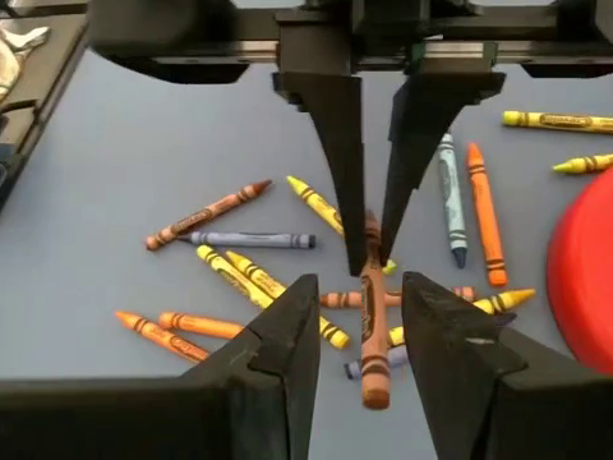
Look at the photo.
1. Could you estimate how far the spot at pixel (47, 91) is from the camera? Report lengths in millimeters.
369 millimeters
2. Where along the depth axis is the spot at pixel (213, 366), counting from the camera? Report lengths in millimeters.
63 millimeters
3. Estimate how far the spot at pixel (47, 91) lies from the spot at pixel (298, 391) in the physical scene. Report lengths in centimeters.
40.1 centimeters
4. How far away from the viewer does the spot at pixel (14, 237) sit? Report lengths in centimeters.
30.9 centimeters
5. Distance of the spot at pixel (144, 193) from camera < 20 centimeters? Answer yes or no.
No
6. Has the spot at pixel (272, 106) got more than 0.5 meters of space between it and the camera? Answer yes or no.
No
